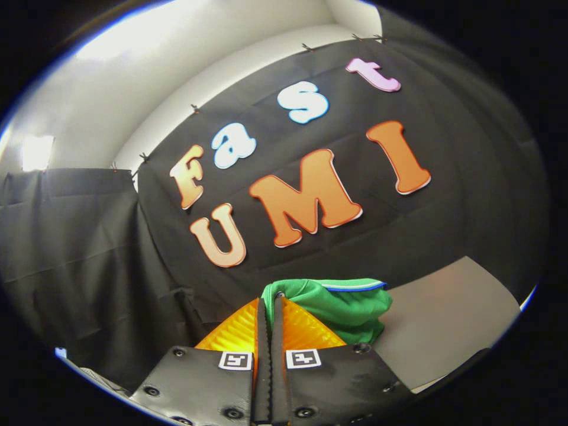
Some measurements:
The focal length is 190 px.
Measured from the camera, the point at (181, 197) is 68.7 cm away.
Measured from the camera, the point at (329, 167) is 51.7 cm away.
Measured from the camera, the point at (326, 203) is 53.3 cm away.
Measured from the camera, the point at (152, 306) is 45.7 cm away.
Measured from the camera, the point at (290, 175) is 55.2 cm away.
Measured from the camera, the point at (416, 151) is 44.1 cm away.
